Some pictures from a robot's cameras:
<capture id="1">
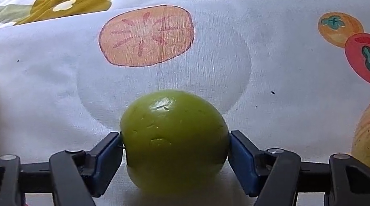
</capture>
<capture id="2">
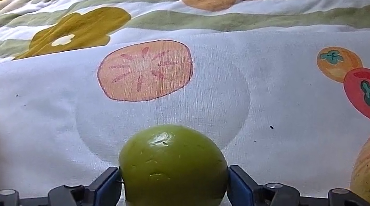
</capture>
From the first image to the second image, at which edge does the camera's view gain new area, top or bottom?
top
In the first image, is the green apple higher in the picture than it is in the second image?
yes
